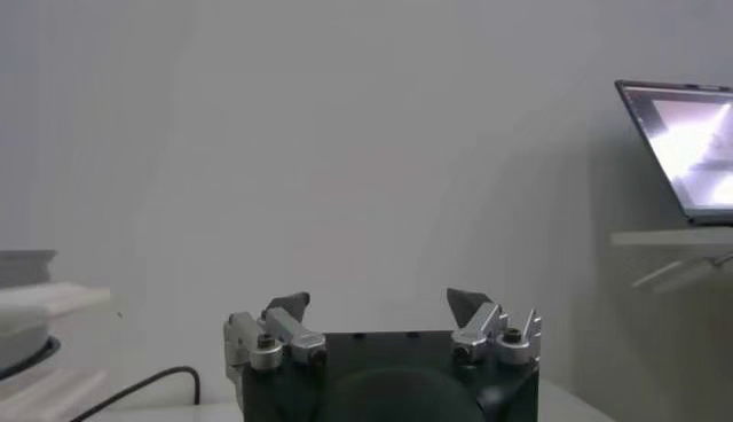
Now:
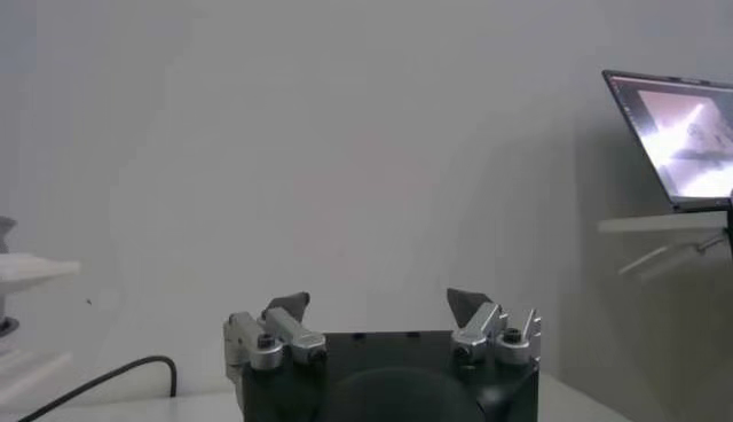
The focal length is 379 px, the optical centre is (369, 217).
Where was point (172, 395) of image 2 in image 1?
[196, 403]
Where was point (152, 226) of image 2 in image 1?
[176, 243]
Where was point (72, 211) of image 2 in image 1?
[103, 230]
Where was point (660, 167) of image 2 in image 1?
[674, 179]
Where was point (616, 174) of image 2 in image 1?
[632, 184]
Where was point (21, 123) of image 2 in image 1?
[57, 149]
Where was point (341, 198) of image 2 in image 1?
[355, 214]
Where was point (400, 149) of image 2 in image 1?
[412, 164]
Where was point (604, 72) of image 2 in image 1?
[617, 83]
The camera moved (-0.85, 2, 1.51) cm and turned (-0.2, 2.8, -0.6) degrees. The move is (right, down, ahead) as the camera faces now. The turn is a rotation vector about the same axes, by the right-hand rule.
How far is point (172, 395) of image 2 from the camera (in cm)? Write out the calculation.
In image 1: (196, 403)
Lens distortion: small
Without the rotation = (196, 403) rotated by (0.2, -2.8, 0.6) degrees = (171, 404)
Disparity in y = 404 - 395 = 9 px, too small to triangulate
Depth ≈ 49.6 cm
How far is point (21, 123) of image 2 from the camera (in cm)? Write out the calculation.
In image 1: (57, 149)
Lens distortion: small
Without the rotation = (57, 149) rotated by (0.2, -2.8, 0.6) degrees = (25, 141)
Disparity in y = 141 - 123 = 18 px
Pixels from centre = 141 - 217 = -76 px
Depth = (focal length * move down - pixels from centre * move ahead) / disparity = (379 * 2 - (-76) * 1.51) / 18 = (758 - (-114.76)) / 18 = 872.76 / 18 = 48.5 cm
